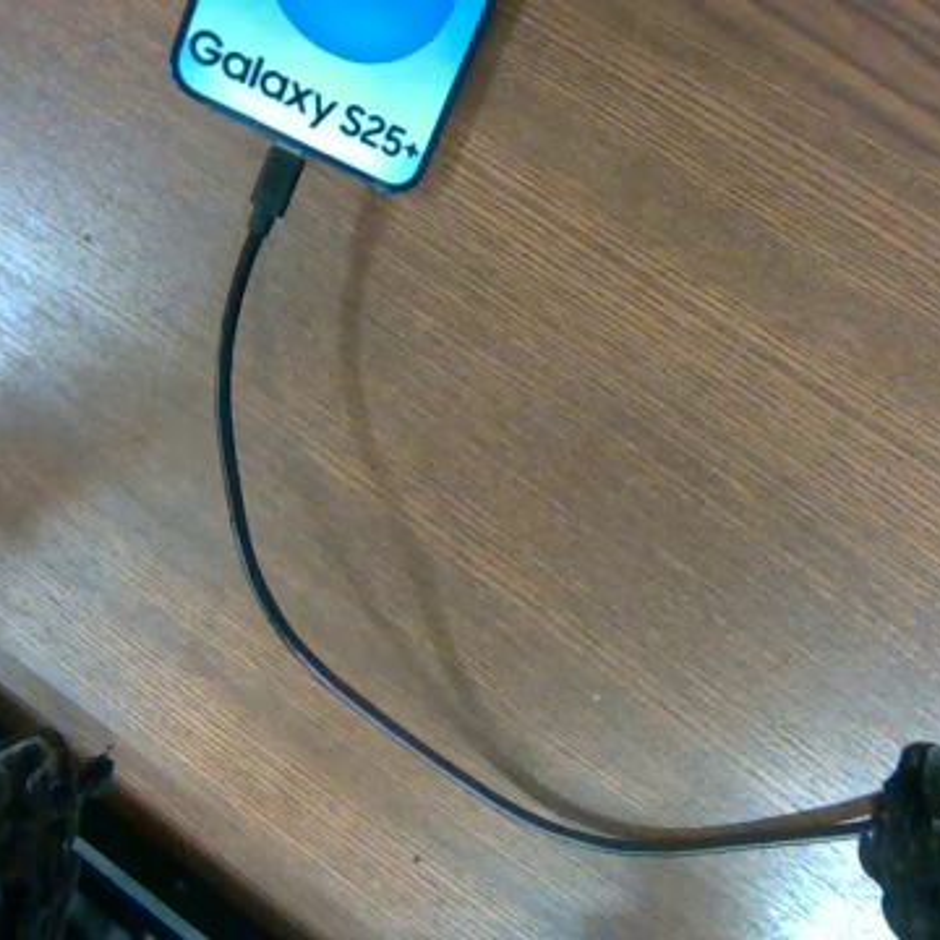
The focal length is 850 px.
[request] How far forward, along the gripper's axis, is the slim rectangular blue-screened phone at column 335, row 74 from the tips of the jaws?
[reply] 19.1 centimetres along the approach axis.
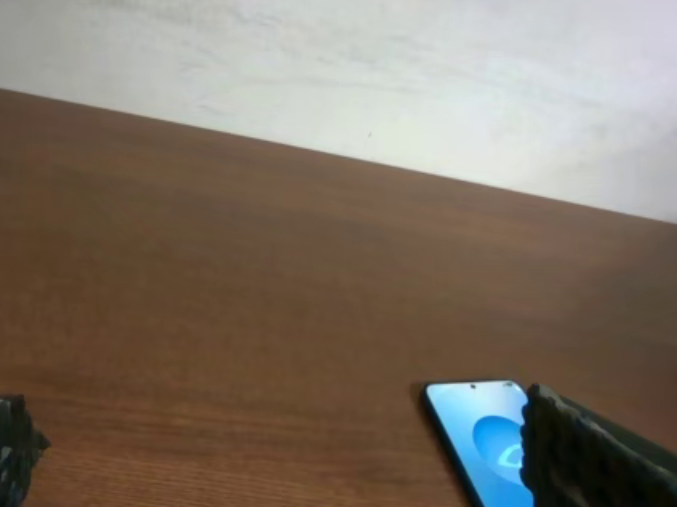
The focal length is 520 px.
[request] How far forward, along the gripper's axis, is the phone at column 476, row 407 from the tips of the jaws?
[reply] 17.5 centimetres along the approach axis.
